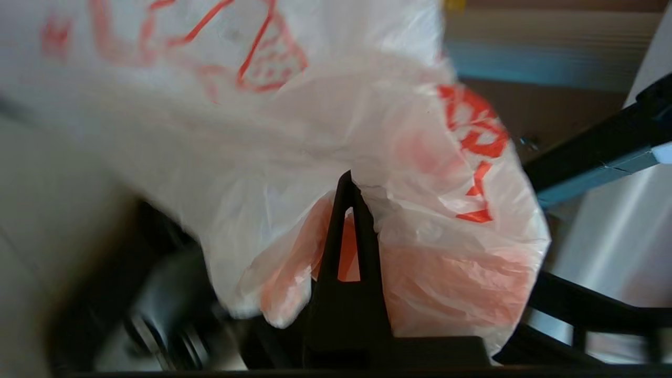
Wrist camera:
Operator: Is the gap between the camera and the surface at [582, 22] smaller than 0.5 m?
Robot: Nope
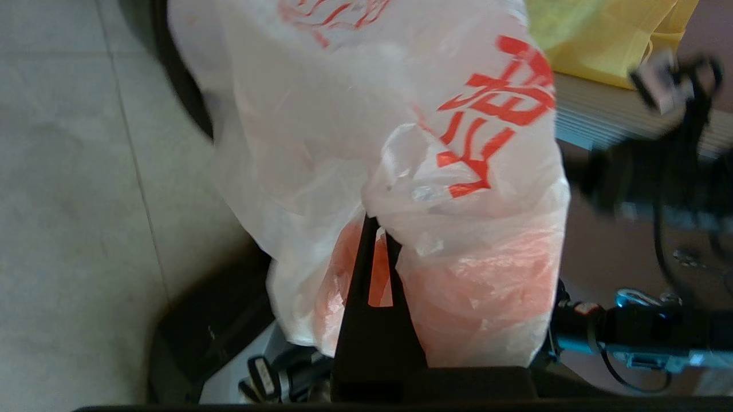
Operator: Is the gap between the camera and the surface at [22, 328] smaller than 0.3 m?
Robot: Nope
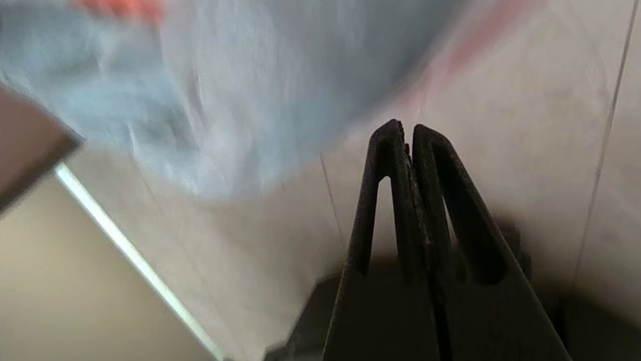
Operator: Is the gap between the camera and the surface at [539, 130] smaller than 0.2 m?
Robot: Nope
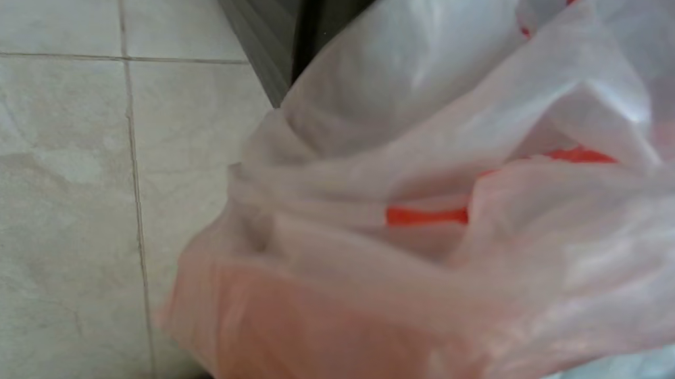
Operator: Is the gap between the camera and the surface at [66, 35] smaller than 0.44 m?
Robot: Yep
